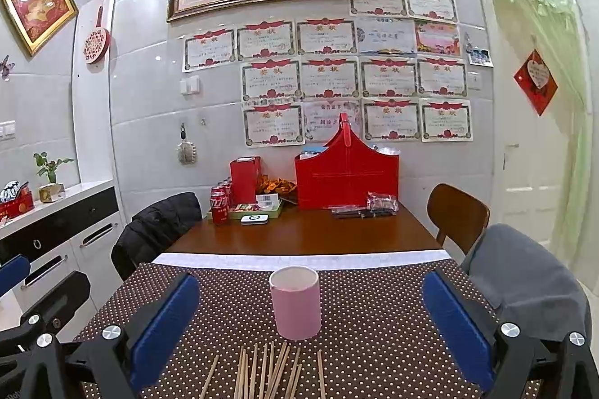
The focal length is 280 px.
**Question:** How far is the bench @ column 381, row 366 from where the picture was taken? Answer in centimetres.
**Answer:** 35.5 cm

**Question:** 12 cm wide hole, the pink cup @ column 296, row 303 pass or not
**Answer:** yes

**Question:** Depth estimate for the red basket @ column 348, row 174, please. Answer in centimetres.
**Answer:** 107.2 cm

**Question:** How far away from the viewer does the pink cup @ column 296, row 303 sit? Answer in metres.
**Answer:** 0.408 m

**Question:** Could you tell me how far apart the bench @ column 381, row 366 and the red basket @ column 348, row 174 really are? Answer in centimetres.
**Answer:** 79.4 cm

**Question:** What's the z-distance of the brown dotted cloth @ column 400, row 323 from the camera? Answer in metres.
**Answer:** 0.444 m

